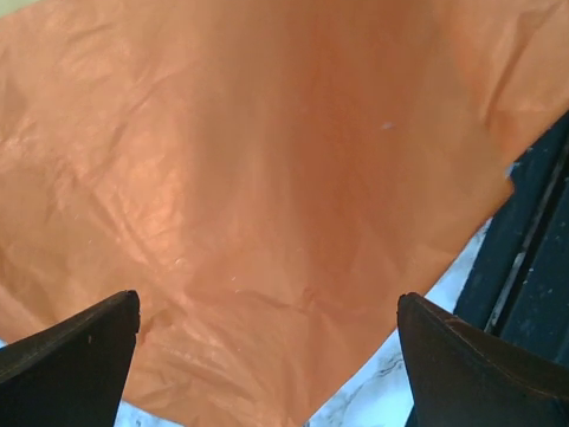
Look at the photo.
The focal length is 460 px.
Input: Guess how far the point at (484, 86) is from the lens. I need it in cm.
Output: 18.9 centimeters.
Input: Guess how far the point at (21, 271) is from the lens. I need it in cm.
Output: 22.7 centimeters.
Input: Guess how far the point at (420, 19) is from the lens. I need it in cm.
Output: 18.7 centimeters.
Input: Guess how far the point at (45, 366) is from the lens. I need it in cm.
Output: 9.0 centimeters.
Input: Guess how far the point at (359, 155) is from the lens. I need it in cm.
Output: 20.4 centimeters.
